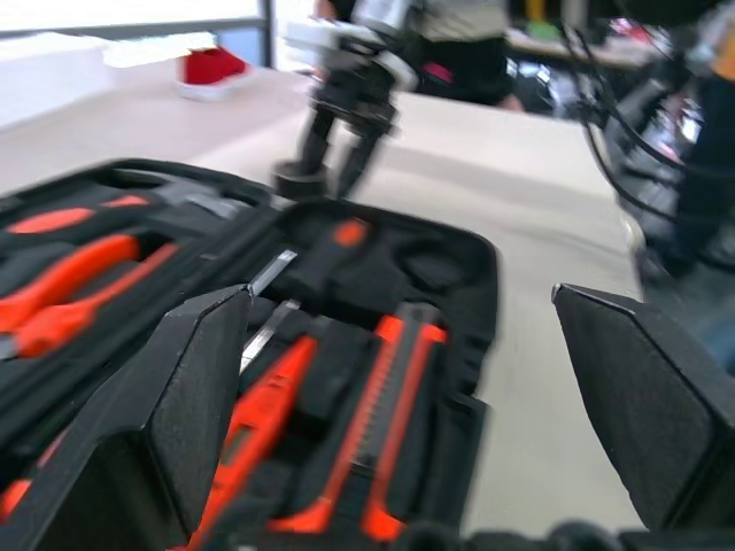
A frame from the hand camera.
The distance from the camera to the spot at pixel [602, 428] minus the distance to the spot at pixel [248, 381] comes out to -9.5cm.
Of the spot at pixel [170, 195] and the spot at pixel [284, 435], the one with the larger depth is the spot at pixel [170, 195].
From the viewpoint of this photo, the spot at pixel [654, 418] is 6.8cm away.
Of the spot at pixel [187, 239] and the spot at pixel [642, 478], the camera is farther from the spot at pixel [187, 239].
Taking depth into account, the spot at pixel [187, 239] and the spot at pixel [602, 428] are 22.1cm apart.
